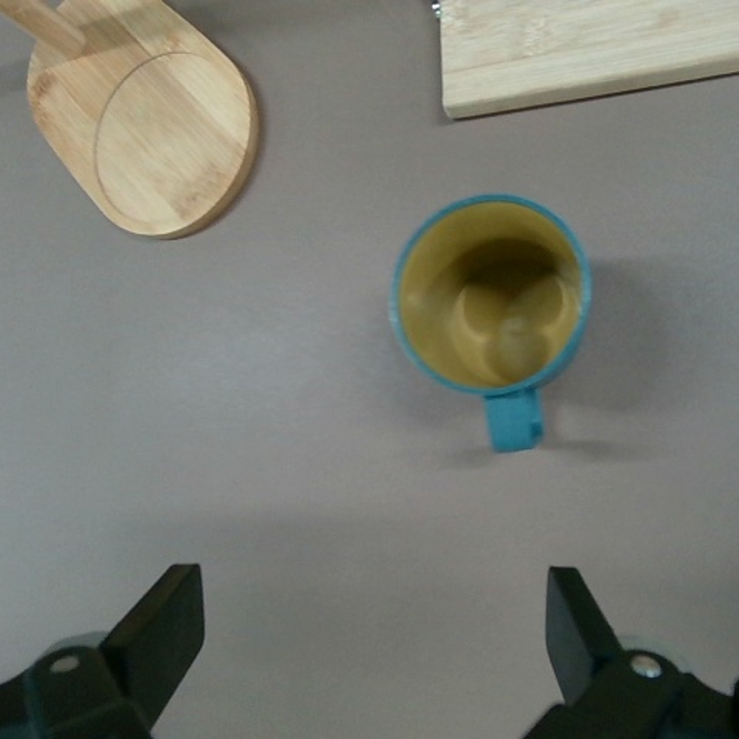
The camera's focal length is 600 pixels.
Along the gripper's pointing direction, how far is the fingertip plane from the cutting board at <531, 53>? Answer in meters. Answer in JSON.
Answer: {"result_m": 0.186}
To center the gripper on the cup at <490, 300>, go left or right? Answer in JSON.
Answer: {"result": "right"}
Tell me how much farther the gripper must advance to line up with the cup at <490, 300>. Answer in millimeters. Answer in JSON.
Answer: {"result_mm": 184}
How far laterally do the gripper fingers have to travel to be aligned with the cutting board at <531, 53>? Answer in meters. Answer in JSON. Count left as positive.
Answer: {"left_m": -0.077}
